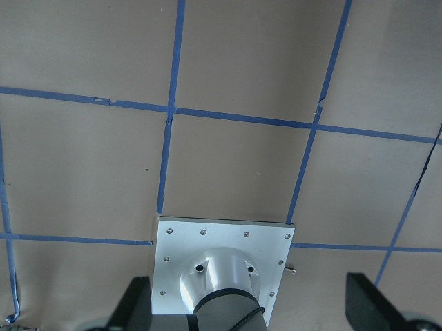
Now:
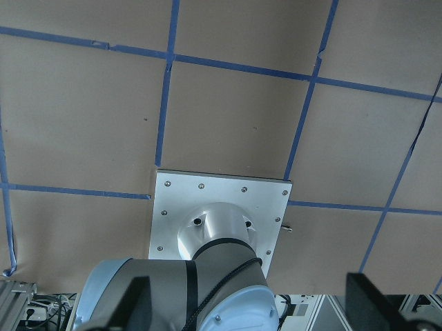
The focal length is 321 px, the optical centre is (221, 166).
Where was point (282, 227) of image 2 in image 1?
[286, 268]
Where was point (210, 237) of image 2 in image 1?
[213, 287]
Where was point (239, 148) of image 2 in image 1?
[241, 194]
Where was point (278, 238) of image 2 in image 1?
[282, 279]
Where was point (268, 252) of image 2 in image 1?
[272, 294]
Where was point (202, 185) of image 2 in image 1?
[204, 231]
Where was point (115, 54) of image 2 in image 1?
[116, 109]
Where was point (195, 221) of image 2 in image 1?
[197, 268]
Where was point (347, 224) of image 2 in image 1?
[352, 264]
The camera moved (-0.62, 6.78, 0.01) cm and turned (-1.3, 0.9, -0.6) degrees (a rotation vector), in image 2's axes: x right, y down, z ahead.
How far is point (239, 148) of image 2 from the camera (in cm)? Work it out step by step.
In image 1: (241, 194)
Lens distortion: small
Without the rotation = (241, 194) rotated by (1.3, -0.9, 0.6) degrees = (236, 187)
Disparity in y = 187 − 148 = 39 px
Pixels from centre = 187 − 166 = 21 px
Depth = (focal length × move down − pixels from centre × move ahead) ÷ disparity = (321 × 6.78 − 21 × 0.01) ÷ 39 = (2176.38 − 0.21) ÷ 39 = 2176.17 ÷ 39 = 55.8 cm
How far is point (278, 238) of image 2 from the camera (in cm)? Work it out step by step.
In image 1: (282, 279)
Lens distortion: small
Without the rotation = (282, 279) rotated by (1.3, -0.9, 0.6) degrees = (275, 271)
Disparity in y = 271 − 238 = 33 px
Pixels from centre = 271 − 166 = 105 px
Depth = (focal length × move down − pixels from centre × move ahead) ÷ disparity = (321 × 6.78 − 105 × 0.01) ÷ 33 = (2176.38 − 1.05) ÷ 33 = 2175.33 ÷ 33 = 65.9 cm
